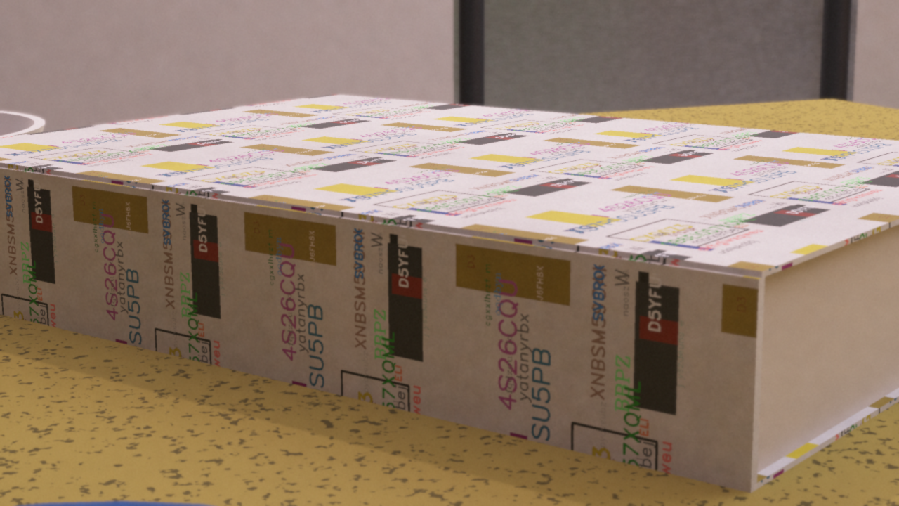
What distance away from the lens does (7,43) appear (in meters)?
3.26

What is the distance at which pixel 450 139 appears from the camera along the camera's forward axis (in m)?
0.37

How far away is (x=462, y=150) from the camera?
35.2 cm

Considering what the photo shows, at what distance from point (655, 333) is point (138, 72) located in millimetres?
3069

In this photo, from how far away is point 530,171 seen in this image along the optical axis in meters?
0.32

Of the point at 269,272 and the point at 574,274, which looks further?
the point at 269,272

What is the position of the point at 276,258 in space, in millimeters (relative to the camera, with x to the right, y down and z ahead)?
(-32, 1, 288)

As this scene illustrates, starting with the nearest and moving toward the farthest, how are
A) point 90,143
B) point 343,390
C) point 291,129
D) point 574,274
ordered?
1. point 574,274
2. point 343,390
3. point 90,143
4. point 291,129

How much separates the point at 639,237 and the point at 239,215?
0.266ft

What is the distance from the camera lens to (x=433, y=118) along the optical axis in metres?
0.41

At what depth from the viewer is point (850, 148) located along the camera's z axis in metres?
0.35

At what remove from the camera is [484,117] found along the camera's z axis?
0.41 metres

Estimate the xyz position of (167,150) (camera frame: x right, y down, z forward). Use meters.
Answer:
(-0.064, -0.023, 0.353)

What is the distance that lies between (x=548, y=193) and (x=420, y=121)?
0.12 meters

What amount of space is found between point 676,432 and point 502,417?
0.110 ft

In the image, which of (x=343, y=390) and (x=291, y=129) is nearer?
(x=343, y=390)

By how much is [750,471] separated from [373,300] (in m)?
0.08

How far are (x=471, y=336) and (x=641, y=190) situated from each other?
0.180ft

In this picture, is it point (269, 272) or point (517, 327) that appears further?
point (269, 272)

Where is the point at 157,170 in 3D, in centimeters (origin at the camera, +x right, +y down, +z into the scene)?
(-6.1, -1.7, 32.5)

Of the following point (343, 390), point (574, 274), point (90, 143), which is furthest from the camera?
point (90, 143)

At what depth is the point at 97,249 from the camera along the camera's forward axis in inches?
12.57

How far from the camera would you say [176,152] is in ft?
1.15
